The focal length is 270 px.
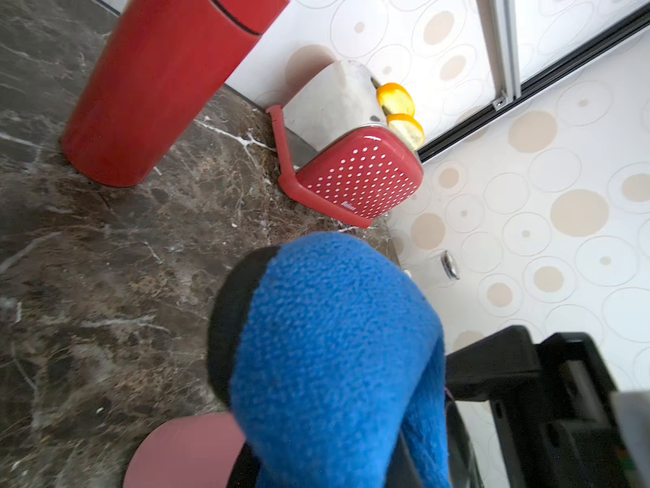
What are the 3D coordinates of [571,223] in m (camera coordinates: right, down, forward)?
(0.581, -0.046, 0.595)

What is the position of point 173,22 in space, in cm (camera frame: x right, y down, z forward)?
(-8.7, -12.1, 16.7)

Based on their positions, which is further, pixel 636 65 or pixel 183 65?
pixel 636 65

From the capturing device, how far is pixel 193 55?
0.181 metres

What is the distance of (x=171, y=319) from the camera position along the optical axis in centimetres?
26.4

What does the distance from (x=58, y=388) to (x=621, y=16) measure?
1057 millimetres

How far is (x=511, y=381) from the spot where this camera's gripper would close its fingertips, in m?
0.079

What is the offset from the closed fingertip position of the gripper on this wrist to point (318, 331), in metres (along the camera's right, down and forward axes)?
(-0.010, -0.033, -0.037)

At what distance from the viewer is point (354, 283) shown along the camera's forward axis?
0.065m

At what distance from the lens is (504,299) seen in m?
0.665

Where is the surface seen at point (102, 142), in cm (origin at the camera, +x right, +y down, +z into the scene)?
(-17.4, -7.5, 23.1)

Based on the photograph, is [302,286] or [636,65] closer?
[302,286]

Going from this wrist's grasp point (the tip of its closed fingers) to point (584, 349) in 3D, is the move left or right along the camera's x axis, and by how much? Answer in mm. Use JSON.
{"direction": "right", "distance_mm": 108}

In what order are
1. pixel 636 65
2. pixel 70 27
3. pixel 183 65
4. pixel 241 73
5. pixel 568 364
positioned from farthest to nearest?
pixel 636 65 > pixel 241 73 > pixel 70 27 > pixel 183 65 > pixel 568 364

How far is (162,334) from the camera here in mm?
254

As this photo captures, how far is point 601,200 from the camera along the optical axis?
56.4 centimetres

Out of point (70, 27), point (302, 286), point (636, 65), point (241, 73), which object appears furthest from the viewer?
point (636, 65)

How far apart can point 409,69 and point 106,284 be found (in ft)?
2.026

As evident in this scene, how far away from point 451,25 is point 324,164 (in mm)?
374

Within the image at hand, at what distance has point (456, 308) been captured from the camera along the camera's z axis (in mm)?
736

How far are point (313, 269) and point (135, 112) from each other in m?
0.219

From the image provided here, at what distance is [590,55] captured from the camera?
0.579 metres

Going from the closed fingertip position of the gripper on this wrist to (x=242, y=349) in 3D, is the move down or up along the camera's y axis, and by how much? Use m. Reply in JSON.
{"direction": "up", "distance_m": 0.030}

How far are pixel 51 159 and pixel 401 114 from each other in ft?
1.334

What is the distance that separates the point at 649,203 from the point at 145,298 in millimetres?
886

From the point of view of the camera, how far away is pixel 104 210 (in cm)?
25.9

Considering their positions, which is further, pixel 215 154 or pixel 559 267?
pixel 559 267
